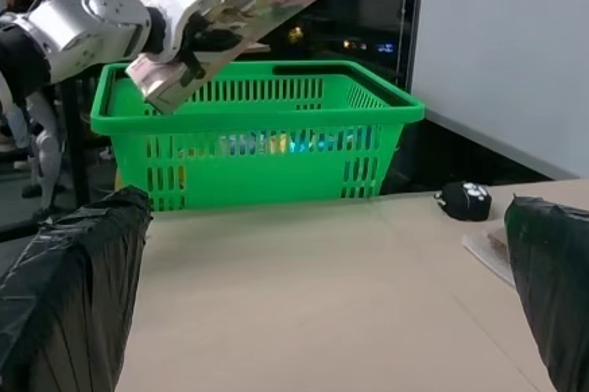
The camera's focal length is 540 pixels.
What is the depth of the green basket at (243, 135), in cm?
64.1
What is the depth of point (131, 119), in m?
0.560
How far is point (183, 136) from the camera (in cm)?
59.8
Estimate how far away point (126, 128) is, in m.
0.561
